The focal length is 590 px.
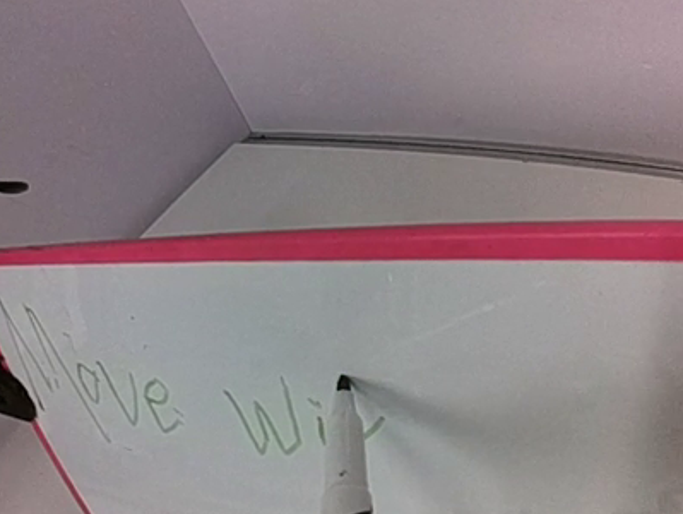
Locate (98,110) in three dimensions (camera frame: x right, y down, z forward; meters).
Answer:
(-0.327, -0.200, 0.736)

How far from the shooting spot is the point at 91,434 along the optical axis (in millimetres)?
231

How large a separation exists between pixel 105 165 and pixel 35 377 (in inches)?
22.81

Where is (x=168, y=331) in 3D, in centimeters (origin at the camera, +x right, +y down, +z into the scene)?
(-5.1, 2.2, 16.9)

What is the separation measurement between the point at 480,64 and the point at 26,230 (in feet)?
1.917

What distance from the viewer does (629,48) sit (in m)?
0.481

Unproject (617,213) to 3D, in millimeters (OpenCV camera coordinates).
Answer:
(244, -41, 484)

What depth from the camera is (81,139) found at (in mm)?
726

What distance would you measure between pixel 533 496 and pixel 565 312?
0.169ft

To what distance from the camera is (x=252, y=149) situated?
84.5 cm

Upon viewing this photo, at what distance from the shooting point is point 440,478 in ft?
0.459

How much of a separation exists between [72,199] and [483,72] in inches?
21.22

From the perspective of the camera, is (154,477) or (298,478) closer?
(298,478)

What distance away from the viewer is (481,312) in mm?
115

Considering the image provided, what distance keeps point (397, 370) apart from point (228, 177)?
71.1 centimetres

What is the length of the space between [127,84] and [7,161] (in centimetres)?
20.0

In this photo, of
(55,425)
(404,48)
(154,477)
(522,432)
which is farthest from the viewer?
(404,48)

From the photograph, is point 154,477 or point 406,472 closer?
point 406,472

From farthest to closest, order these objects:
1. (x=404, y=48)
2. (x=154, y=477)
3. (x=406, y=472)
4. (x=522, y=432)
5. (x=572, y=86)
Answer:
(x=404, y=48)
(x=572, y=86)
(x=154, y=477)
(x=406, y=472)
(x=522, y=432)

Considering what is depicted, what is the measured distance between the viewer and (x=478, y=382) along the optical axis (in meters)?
0.122

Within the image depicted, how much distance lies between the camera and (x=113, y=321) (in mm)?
182

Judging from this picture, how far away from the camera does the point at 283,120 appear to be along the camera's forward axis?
2.866 feet

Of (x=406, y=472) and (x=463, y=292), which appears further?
(x=406, y=472)
